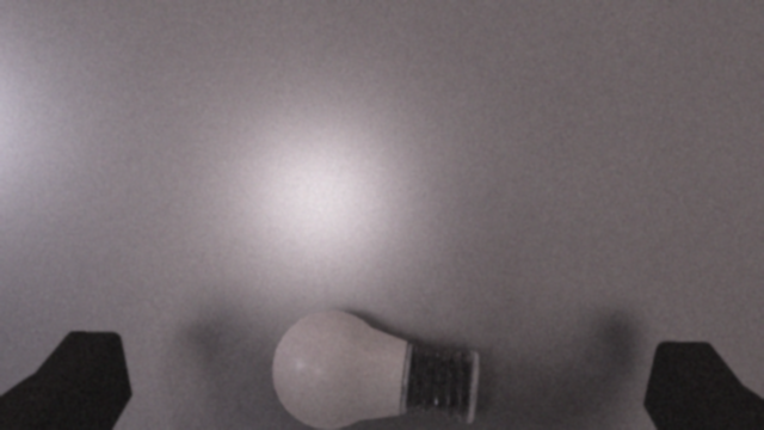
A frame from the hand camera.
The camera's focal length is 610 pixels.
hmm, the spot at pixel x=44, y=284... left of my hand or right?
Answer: Left, judging by the image.
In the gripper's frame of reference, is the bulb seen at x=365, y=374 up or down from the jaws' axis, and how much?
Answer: Around 0.002 meters down, I think.
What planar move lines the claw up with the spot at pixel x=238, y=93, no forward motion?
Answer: 0.034 meters to the left and 0.040 meters up.
